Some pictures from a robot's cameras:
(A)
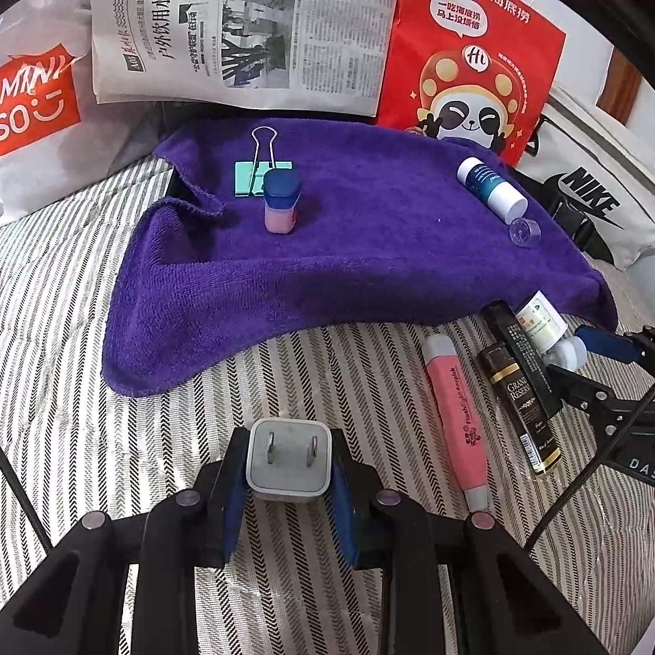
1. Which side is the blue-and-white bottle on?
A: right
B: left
A
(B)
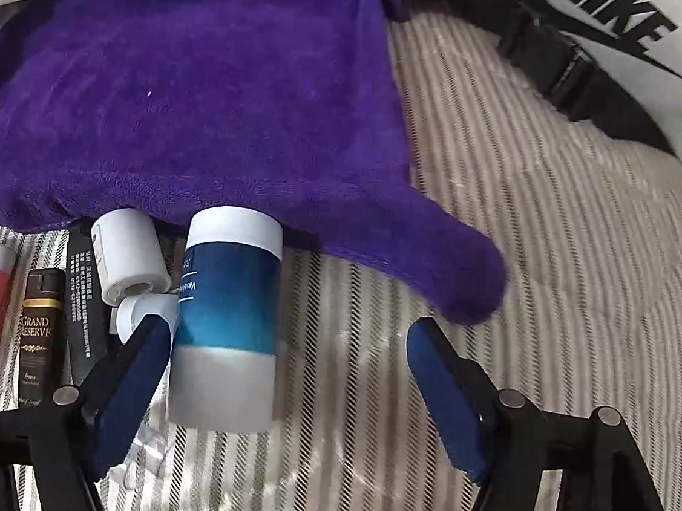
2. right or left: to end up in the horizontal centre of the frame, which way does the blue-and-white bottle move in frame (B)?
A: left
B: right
B
